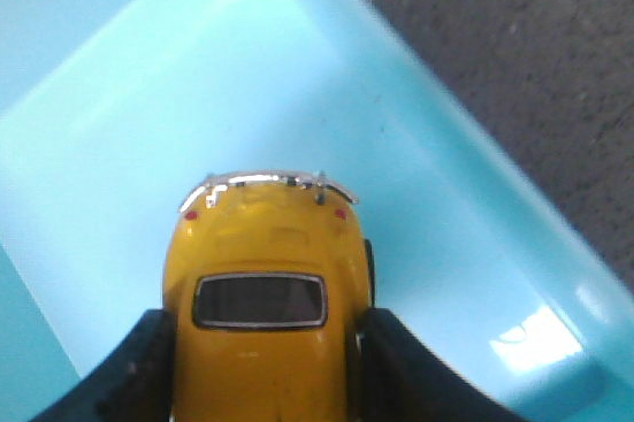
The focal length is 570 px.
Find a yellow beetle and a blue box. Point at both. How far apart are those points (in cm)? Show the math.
Yellow beetle: at (260, 369), depth ≈ 10.1 cm
Blue box: at (71, 115), depth ≈ 31.4 cm
Offset in the image plane ≈ 13.5 cm
Depth offset = 31.4 - 10.1 = 21.3 cm
Distance = √(offset in the image plane² + depth offset²) = √(13.5² + 21.3²) = 25.2 cm
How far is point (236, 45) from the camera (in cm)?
29.0
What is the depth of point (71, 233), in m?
0.311
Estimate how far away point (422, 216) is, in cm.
26.3
